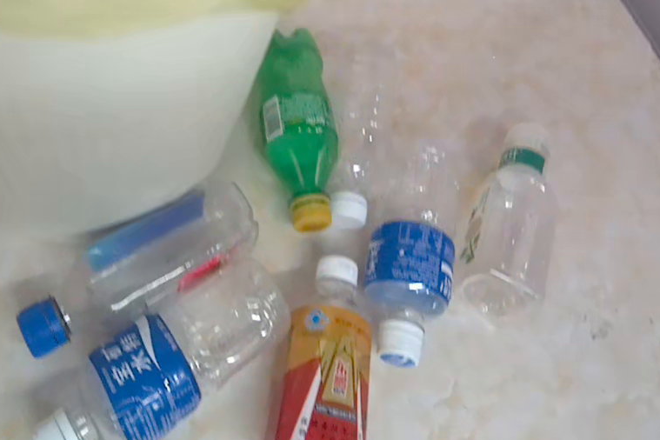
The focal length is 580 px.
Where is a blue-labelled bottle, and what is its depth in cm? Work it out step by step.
Position in the image: (410, 250)
Edge pixels: (368, 251), (454, 257)
Apparent size = √((454 - 368)² + (257 - 251)²) = 86 px
Physical size ≈ 6.2 cm
Depth = focal length · physical size / apparent size = 580 · 6.2 / 86 = 41.8 cm
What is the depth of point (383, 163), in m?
0.515
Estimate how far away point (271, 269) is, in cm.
45.3
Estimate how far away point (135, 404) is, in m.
0.329
